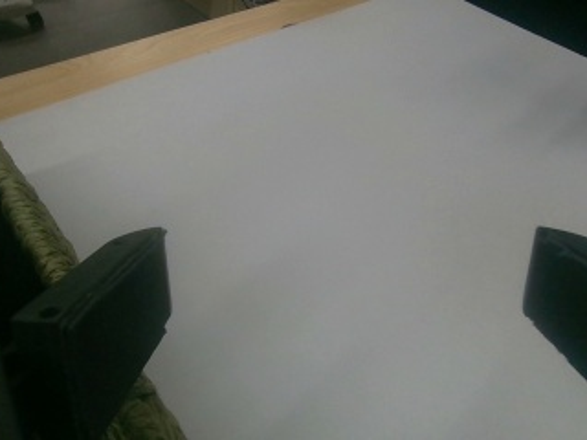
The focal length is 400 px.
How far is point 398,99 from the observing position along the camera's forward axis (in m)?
0.40

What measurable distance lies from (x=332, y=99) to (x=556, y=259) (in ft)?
1.09

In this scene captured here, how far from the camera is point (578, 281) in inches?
2.97

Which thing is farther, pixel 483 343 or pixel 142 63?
pixel 142 63

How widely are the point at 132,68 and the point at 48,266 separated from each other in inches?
14.55

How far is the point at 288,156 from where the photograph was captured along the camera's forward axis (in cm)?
32.9

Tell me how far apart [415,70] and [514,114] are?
11.4cm

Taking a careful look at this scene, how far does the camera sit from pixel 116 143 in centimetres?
32.2

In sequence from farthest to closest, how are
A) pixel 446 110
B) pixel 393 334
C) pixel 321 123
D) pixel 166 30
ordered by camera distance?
pixel 166 30 → pixel 446 110 → pixel 321 123 → pixel 393 334

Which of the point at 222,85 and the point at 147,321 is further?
the point at 222,85

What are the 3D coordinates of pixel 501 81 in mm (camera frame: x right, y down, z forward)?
(235, -156, 440)

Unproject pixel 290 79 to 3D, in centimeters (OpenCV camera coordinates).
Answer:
(-0.3, -14.2, 40.2)

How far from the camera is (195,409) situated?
0.20m

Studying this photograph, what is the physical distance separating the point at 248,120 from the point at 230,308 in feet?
0.60

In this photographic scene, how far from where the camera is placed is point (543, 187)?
0.33 meters

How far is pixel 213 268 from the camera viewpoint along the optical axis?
0.837 ft

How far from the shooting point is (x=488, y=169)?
34.1 cm
